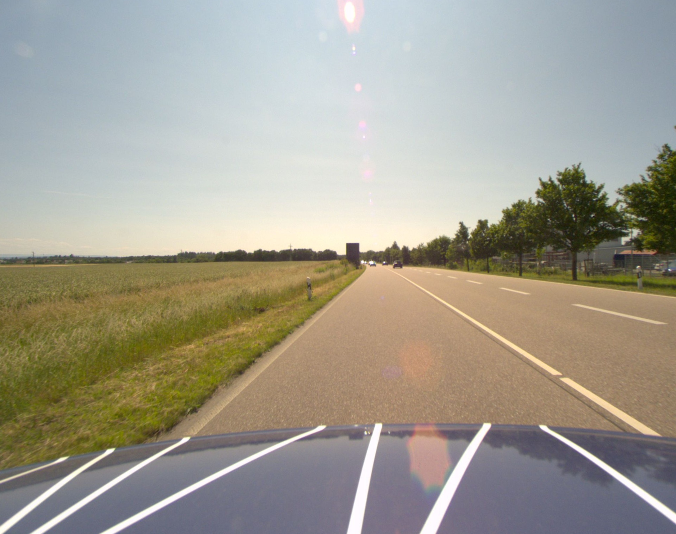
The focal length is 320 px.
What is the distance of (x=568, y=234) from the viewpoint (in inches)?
830

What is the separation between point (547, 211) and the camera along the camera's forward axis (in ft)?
76.3

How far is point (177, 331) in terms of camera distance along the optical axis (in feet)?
26.6

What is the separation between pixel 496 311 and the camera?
29.9 ft

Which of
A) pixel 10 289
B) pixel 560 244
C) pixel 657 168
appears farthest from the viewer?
pixel 560 244

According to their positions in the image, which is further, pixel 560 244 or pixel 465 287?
pixel 560 244

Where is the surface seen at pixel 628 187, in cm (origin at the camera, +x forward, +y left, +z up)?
(1431, -1466, 397)

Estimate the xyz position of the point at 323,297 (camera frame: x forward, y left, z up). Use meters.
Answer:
(14.72, 0.57, -1.38)

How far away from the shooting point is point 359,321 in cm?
892

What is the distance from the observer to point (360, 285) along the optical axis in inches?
839

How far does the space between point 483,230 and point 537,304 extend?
1392 inches

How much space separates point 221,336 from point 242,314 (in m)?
2.50

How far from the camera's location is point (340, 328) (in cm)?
811

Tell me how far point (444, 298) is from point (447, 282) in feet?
28.2

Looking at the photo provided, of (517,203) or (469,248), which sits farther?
(469,248)

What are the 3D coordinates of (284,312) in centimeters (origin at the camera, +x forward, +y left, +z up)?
(1127, 172, -155)

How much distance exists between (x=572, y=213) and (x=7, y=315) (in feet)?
99.5

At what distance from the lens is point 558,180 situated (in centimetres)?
2205

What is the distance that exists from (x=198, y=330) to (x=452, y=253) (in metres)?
59.2

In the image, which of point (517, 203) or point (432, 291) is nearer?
point (432, 291)

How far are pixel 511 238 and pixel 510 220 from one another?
2.73m

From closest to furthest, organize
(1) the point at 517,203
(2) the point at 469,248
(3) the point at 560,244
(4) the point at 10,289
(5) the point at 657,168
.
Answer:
(5) the point at 657,168
(4) the point at 10,289
(3) the point at 560,244
(1) the point at 517,203
(2) the point at 469,248

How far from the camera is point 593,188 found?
67.8 ft
